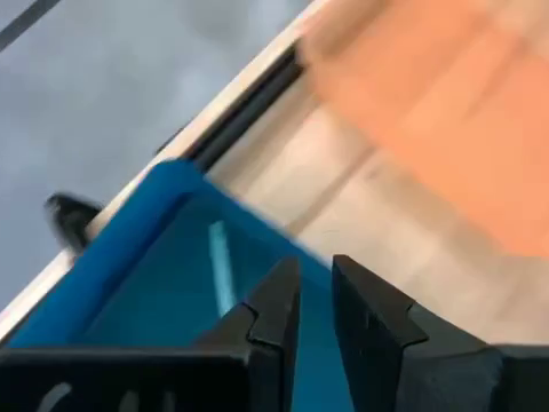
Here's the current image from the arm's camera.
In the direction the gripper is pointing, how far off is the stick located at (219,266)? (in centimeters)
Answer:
16.7 centimeters
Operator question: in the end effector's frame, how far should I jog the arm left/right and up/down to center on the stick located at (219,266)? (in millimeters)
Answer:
65 millimeters left, 89 millimeters down
